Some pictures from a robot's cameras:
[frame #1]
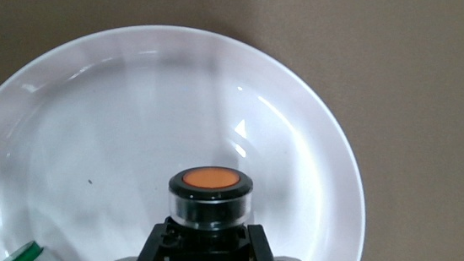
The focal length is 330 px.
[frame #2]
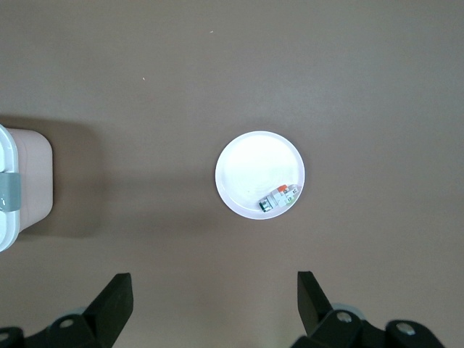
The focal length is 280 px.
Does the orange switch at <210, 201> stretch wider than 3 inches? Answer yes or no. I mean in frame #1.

no

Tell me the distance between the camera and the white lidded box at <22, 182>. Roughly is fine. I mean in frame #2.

Somewhere near 20 inches.

